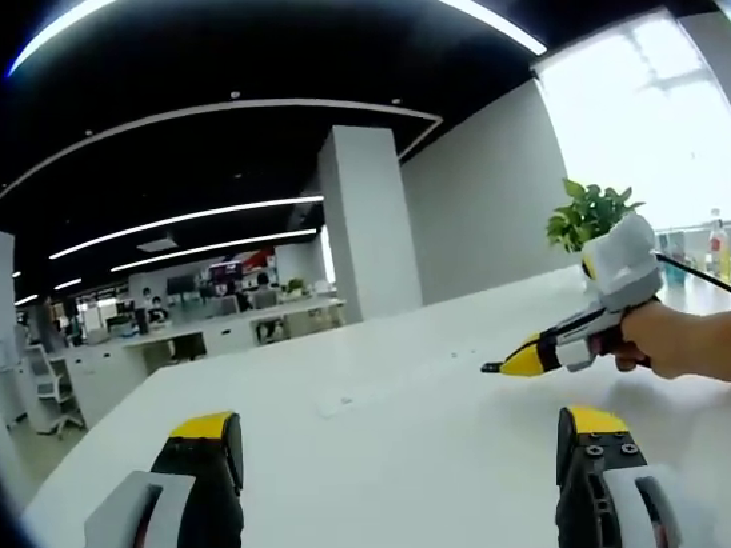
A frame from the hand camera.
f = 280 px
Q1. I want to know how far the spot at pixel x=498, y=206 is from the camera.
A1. Approximately 260.6 centimeters.

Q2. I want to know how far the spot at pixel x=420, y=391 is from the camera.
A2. Approximately 34.7 centimeters.

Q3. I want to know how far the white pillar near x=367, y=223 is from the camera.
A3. Approximately 273.1 centimeters.

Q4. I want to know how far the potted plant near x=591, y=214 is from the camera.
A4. Approximately 65.4 centimeters.

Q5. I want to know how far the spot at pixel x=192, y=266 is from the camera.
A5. Approximately 435.5 centimeters.

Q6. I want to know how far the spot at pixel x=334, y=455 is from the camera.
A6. Approximately 23.5 centimeters.

